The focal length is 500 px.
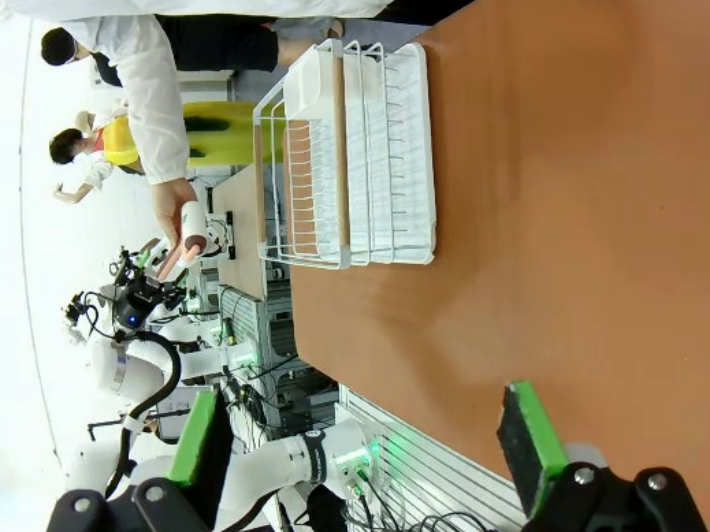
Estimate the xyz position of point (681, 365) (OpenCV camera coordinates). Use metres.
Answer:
(0.273, 0.082, 0.346)

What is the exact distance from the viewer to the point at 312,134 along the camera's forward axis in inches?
41.18

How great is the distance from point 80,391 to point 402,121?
3896 millimetres

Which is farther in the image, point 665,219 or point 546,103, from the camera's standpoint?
point 546,103

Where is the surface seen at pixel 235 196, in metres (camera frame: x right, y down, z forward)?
(-0.579, -0.340, 2.349)

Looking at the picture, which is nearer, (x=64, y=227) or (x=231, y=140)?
(x=231, y=140)

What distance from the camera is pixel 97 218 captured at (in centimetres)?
367.0

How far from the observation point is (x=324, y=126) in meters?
0.990

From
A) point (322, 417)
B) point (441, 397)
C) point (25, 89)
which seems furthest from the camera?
point (25, 89)

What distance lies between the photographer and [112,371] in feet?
2.904

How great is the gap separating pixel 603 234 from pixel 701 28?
0.690 ft

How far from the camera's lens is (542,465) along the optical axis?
0.339ft

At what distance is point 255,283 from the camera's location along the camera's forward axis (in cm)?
214.6

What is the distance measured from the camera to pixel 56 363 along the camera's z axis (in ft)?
11.456

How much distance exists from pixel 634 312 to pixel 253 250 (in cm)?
188.6

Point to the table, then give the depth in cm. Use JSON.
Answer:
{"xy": [616, 218], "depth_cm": 40.4}

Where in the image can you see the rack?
(357, 163)

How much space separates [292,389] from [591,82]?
2130 mm

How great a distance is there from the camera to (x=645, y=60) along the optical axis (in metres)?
0.352
